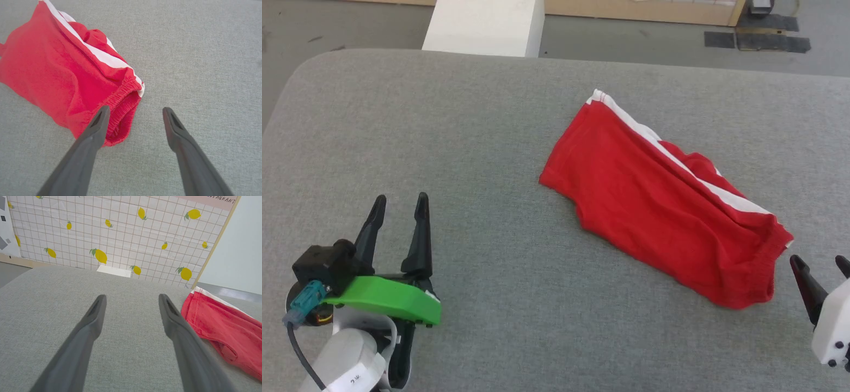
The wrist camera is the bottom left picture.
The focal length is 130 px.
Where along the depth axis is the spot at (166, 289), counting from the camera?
38.8 cm.

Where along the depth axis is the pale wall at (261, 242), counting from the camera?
92.9 cm.

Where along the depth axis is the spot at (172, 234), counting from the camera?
76.4 cm.

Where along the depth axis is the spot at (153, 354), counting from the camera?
20.8 cm.

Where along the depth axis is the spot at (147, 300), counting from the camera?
31.6 cm.

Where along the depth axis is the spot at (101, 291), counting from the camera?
31.1 cm.

